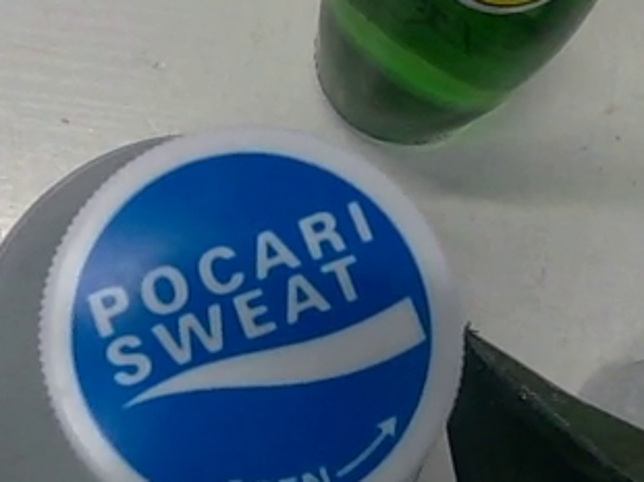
pixel (x=628, y=235) camera depth:
29.2cm
pixel of the pocari sweat bottle:
(x=239, y=308)
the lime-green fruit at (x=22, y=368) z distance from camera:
not visible
